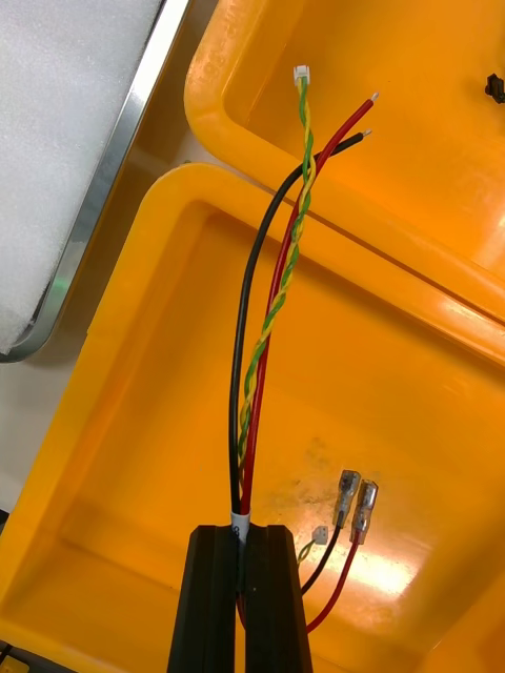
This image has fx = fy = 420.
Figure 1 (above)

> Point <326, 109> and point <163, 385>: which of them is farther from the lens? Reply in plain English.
Between point <163, 385> and point <326, 109>, the one that lies farther from the camera is point <163, 385>.
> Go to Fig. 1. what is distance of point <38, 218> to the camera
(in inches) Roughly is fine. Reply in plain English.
As far as I can tell, point <38, 218> is 9 inches from the camera.
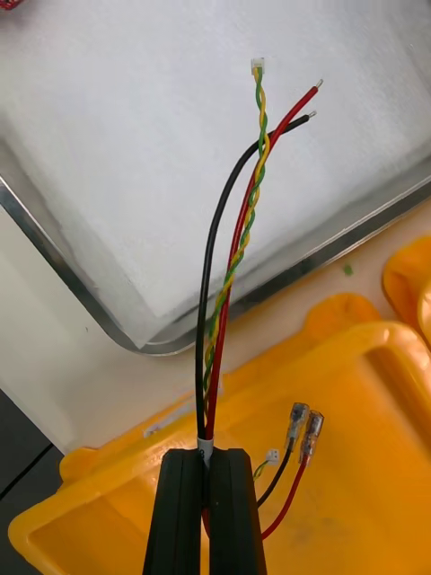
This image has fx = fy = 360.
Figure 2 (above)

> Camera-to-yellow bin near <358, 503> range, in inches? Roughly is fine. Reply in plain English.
Seen from the camera, the yellow bin near <358, 503> lies at a depth of 11 inches.
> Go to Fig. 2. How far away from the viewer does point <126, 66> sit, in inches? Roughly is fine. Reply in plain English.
The distance between the lens and point <126, 66> is 8 inches.
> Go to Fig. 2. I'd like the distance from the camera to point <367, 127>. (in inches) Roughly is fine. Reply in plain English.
Relative to the camera, point <367, 127> sits at a depth of 8 inches.
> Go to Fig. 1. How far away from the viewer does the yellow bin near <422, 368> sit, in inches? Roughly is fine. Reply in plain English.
In camera coordinates, the yellow bin near <422, 368> has a depth of 10 inches.
